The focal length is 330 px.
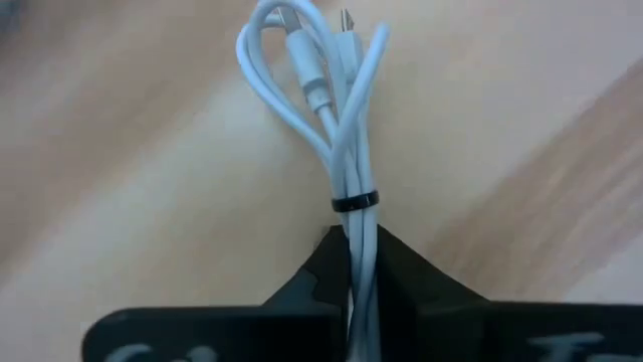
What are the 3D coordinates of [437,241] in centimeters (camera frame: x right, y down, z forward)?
(4.2, 2.2, 12.2)

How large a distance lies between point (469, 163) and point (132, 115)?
0.126 m

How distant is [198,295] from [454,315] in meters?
0.101

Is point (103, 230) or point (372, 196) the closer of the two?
point (372, 196)

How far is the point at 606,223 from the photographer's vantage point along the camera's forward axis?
4.88 inches

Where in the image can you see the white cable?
(342, 121)

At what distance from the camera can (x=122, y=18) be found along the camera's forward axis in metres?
0.117

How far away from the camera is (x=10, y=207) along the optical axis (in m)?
0.115

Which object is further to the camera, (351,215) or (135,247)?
(135,247)

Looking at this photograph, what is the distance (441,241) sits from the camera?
0.399 feet

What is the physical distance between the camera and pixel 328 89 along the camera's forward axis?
0.096 metres

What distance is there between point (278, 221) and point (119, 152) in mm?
63

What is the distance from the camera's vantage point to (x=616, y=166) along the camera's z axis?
0.406ft

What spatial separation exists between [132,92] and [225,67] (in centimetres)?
3.5

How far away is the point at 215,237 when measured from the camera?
0.389 feet

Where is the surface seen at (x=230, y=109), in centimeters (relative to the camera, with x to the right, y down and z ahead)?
(-3.4, -2.7, 11.9)

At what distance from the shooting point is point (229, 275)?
0.119 metres
